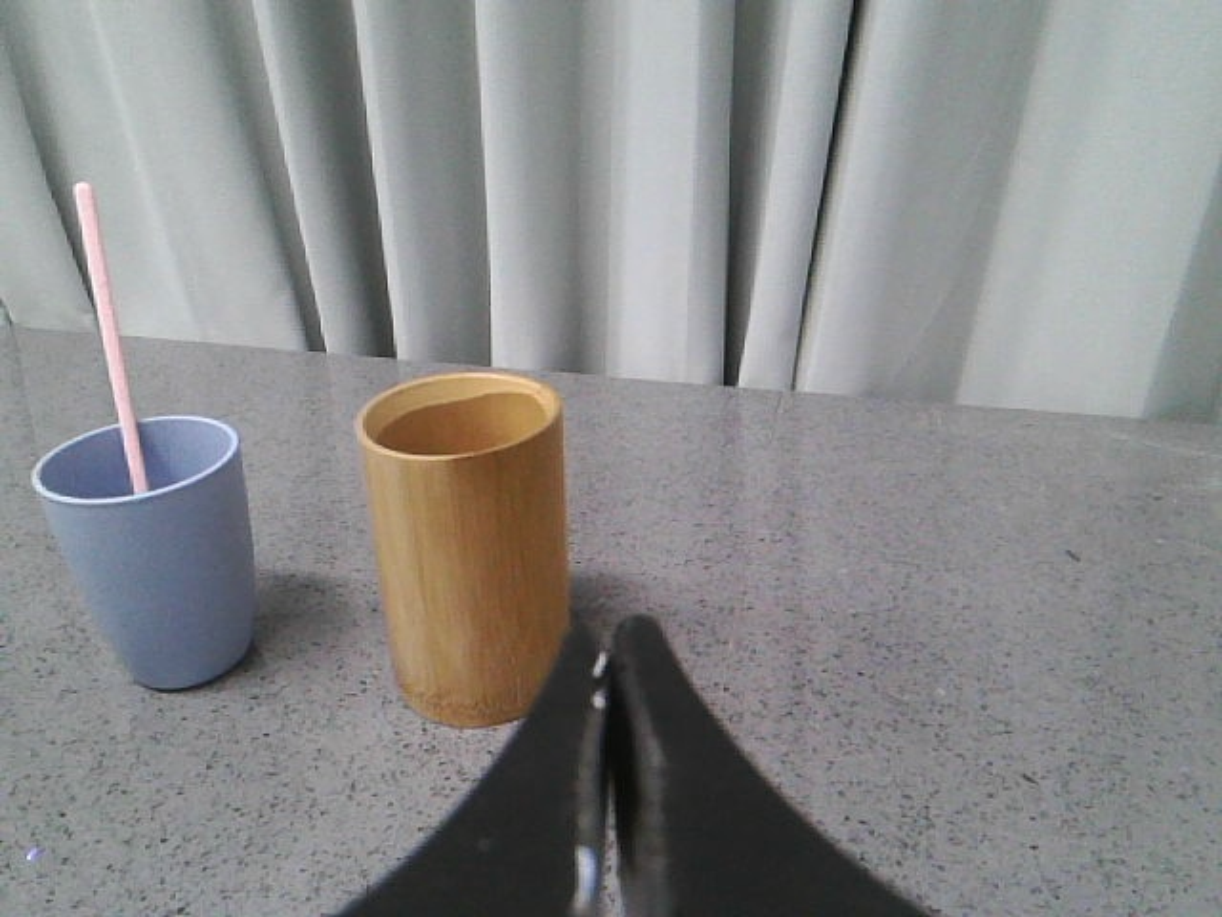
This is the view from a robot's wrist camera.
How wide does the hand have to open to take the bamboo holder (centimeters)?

About 7.6 cm.

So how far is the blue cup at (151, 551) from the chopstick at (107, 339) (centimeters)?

Somewhere around 10.5 cm.

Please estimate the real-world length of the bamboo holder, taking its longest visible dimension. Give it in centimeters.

I'd guess 14.9 cm.

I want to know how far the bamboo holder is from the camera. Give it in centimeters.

Around 35.0 cm.

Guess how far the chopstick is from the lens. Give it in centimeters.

The chopstick sits about 41.5 cm away.

